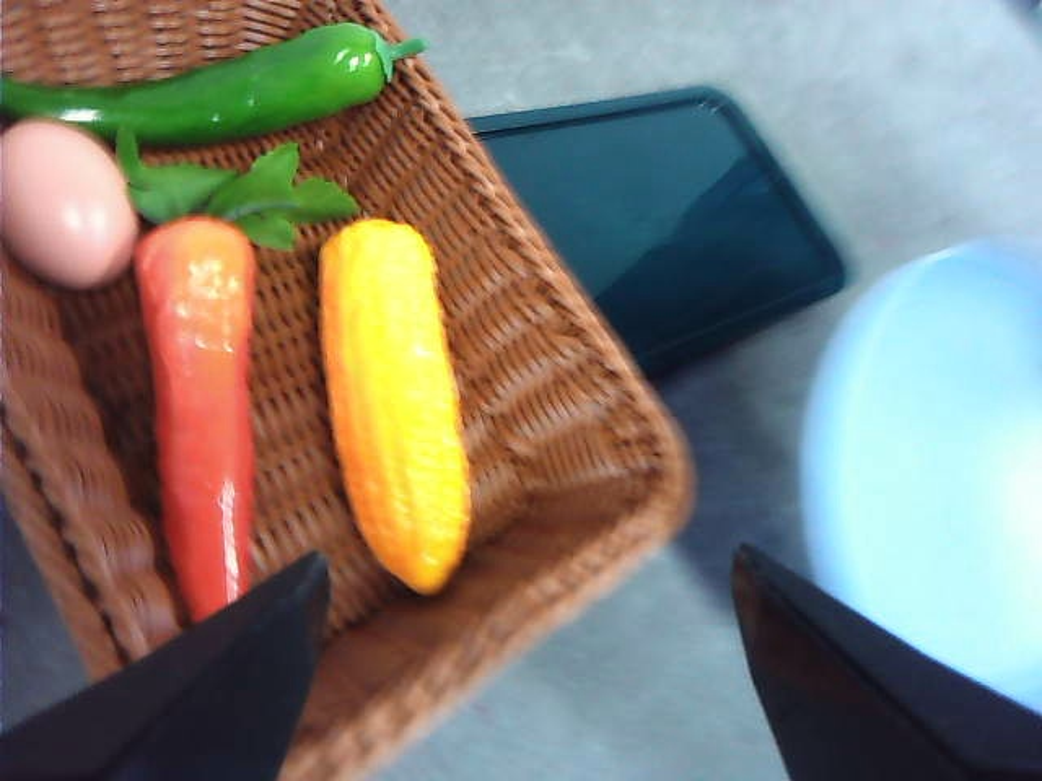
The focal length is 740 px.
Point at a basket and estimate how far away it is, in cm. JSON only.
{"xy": [562, 430], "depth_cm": 29.9}
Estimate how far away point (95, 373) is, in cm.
25.9
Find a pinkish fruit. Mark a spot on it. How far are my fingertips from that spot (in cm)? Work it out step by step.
Where the fingertips would meet: pixel (539, 569), depth ≈ 12.3 cm
Pinkish fruit: pixel (64, 199), depth ≈ 24.5 cm
Forward = object depth - fingertip depth = 24.5 - 12.3 = 12.2 cm
Right of the fingertips ≈ -15.6 cm
Down from the fingertips ≈ -9.3 cm
Total distance = √(forward² + right² + down²) = √(12.2² + (-15.6)² + (-9.3)²) = 21.9 cm
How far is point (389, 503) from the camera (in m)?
0.246
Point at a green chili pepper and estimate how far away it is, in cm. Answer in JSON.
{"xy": [230, 98], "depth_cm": 29.6}
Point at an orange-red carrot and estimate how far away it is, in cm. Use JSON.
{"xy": [201, 409], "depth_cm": 24.0}
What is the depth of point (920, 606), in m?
0.309
